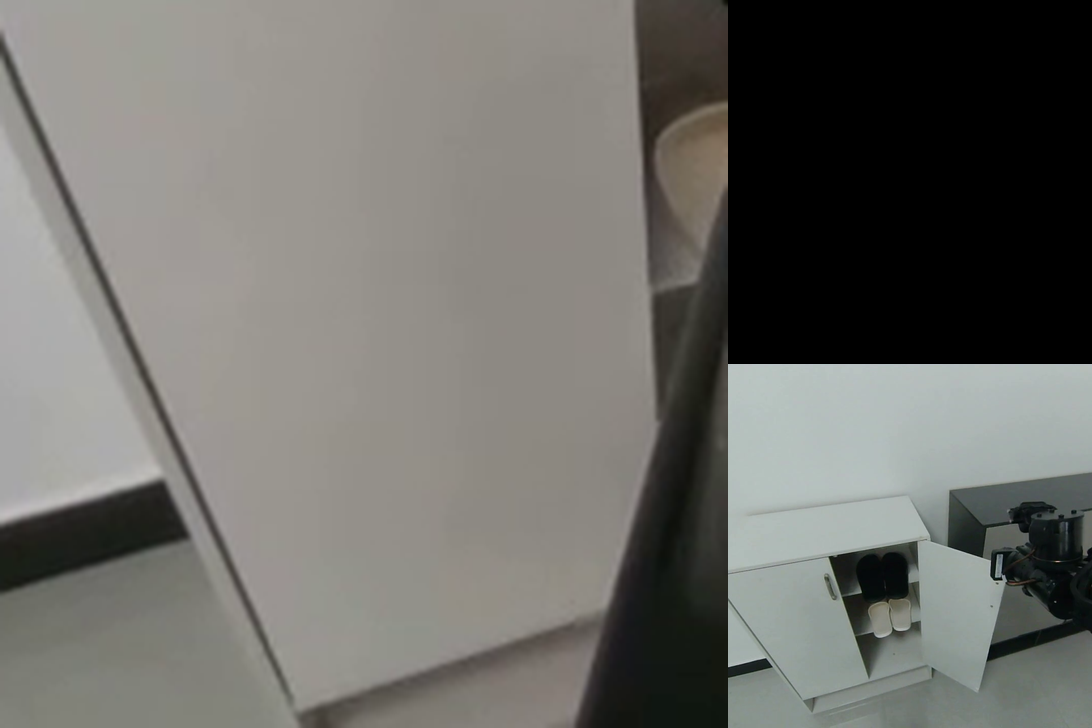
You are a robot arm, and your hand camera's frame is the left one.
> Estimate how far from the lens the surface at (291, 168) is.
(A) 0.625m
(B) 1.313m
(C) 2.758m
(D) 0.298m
A
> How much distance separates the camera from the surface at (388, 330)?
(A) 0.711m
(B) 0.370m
A
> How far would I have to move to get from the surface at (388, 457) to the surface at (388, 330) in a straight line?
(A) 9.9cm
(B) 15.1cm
A
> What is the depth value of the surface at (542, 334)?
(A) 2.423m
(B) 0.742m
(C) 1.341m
B
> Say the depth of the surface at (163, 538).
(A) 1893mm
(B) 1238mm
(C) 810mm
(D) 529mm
B
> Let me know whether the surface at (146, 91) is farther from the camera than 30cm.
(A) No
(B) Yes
B
